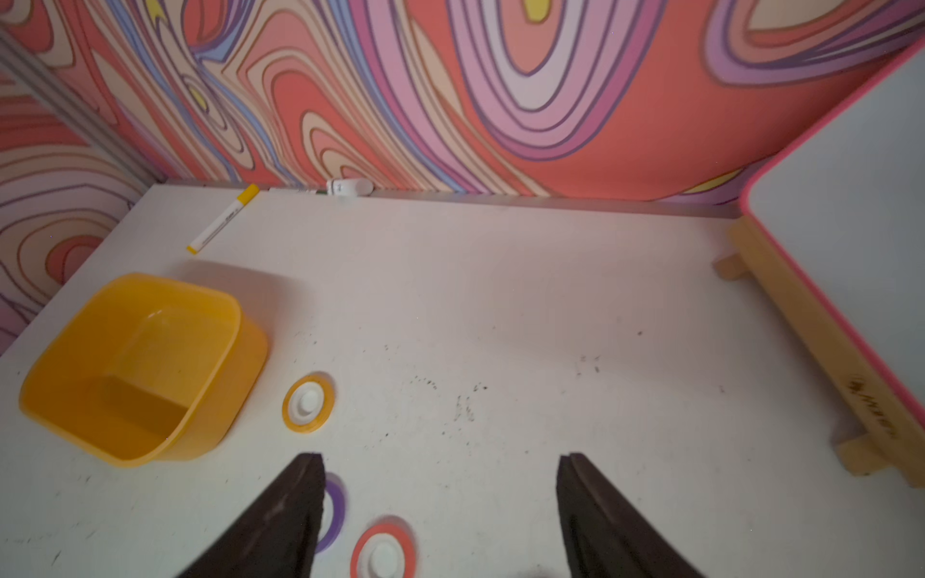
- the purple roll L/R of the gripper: left
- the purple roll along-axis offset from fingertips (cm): 11.7
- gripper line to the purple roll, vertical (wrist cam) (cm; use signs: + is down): 20.3
